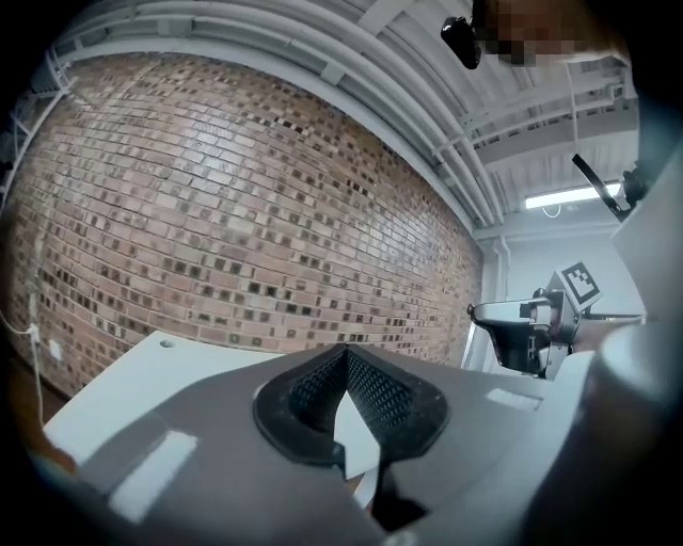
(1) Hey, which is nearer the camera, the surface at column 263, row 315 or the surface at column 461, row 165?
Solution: The surface at column 263, row 315.
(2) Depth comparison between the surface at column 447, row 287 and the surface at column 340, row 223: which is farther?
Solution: The surface at column 447, row 287.
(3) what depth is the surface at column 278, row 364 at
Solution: Approx. 7.9 centimeters.
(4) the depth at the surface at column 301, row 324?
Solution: Approx. 75.6 centimeters.
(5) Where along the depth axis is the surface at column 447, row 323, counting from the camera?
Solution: Approx. 161.1 centimeters.
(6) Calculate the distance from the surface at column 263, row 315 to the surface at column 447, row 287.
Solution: Approx. 177.4 centimeters.
